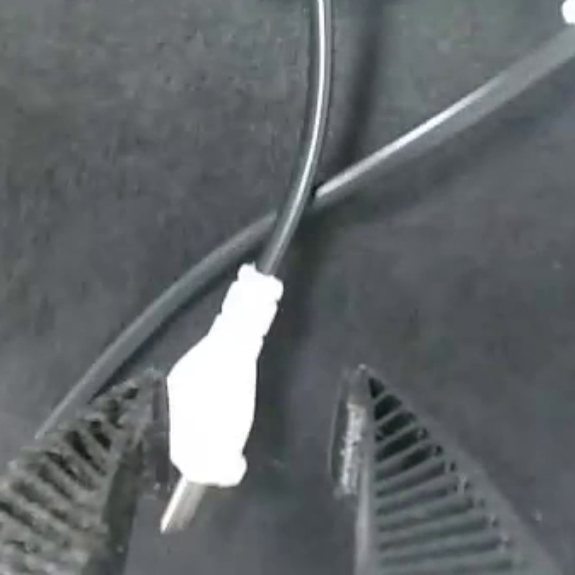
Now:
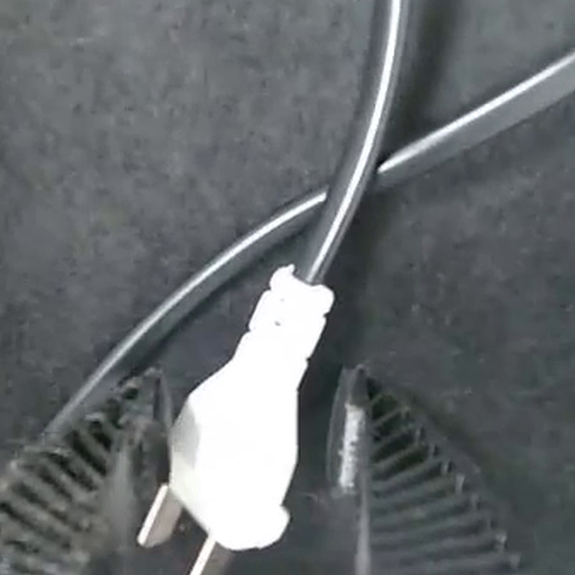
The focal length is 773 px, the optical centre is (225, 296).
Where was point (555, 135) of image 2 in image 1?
[450, 175]
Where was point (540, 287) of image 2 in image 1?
[443, 290]
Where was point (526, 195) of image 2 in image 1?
[431, 219]
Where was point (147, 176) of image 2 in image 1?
[154, 200]
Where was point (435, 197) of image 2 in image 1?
[364, 219]
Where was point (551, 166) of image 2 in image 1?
[448, 198]
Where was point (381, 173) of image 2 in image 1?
[318, 196]
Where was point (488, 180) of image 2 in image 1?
[403, 207]
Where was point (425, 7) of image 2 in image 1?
[355, 83]
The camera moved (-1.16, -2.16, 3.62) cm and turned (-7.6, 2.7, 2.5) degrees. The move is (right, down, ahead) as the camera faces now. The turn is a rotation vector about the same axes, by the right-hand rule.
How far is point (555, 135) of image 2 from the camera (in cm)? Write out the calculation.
In image 1: (450, 175)
Lens distortion: small
Corrected for the turn = (450, 175) rotated by (7.6, -2.7, -2.5) degrees = (409, 60)
Disparity in x = 409 - 555 = -146 px
Pixels from centre = 409 - 225 = 184 px
Depth = (focal length * move right - pixels from centre * move ahead) / disparity = (773 * (-1.16) - 184 * 3.62) / (-146) = (-896.68 - 666.08) / (-146) = -1562.76 / (-146) = 10.7 cm
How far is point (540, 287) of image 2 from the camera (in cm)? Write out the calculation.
In image 1: (443, 290)
Lens distortion: small
Corrected for the turn = (443, 290) rotated by (7.6, -2.7, -2.5) degrees = (404, 179)
Disparity in x = 404 - 540 = -136 px
Pixels from centre = 404 - 225 = 179 px
Depth = (focal length * move right - pixels from centre * move ahead) / disparity = (773 * (-1.16) - 179 * 3.62) / (-136) = (-896.68 - 647.98) / (-136) = -1544.66 / (-136) = 11.4 cm
